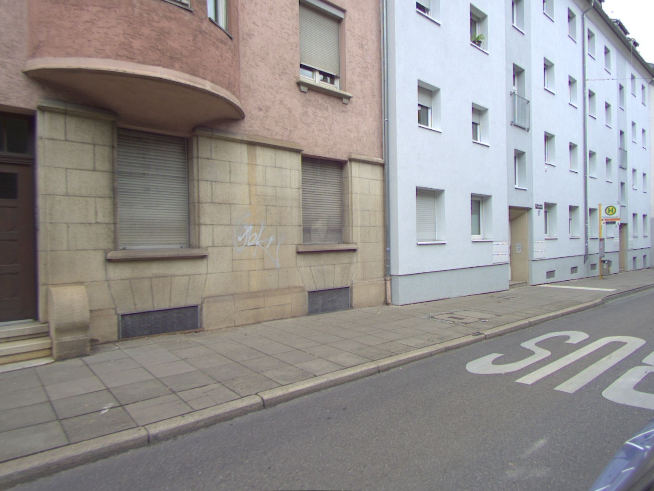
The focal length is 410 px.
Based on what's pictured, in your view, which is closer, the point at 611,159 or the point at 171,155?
the point at 171,155

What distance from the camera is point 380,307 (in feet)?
31.1

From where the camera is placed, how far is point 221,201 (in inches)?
283

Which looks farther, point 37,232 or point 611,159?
point 611,159

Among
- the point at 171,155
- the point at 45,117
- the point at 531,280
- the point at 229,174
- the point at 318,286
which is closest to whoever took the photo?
the point at 45,117

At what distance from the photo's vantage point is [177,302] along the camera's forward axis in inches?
260

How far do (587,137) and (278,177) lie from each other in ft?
58.1

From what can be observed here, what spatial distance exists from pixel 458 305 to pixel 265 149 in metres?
5.92

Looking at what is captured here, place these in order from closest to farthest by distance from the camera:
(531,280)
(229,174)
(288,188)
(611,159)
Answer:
(229,174)
(288,188)
(531,280)
(611,159)

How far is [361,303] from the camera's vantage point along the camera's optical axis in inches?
375

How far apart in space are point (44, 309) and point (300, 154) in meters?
5.18

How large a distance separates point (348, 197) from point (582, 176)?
14848 millimetres

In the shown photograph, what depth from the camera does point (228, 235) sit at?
7.26 meters

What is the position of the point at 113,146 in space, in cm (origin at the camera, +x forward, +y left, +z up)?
(598, 322, 143)

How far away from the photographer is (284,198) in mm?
8103

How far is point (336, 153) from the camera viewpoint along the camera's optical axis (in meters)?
9.12

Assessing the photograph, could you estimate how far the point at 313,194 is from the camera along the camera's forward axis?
8.94m

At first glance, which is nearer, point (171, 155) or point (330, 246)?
point (171, 155)

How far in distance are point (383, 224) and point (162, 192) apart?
5425 millimetres

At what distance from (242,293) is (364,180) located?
13.3ft

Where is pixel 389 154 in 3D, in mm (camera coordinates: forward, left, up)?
(10013, -1528, 2148)

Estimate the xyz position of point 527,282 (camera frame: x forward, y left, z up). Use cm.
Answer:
(1528, -738, -133)

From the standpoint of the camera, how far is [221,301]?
23.3 feet
